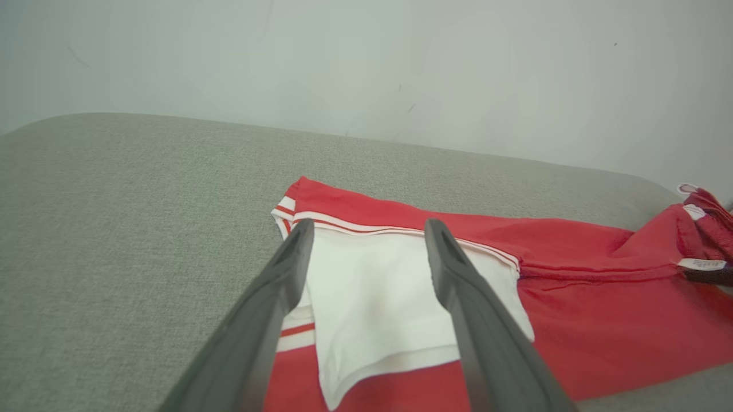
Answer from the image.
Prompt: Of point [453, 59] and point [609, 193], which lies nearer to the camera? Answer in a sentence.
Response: The closer one is point [609, 193].

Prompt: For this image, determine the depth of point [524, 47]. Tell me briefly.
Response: Somewhere near 49.7 cm.

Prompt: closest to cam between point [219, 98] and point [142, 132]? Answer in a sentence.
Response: That would be point [142, 132].

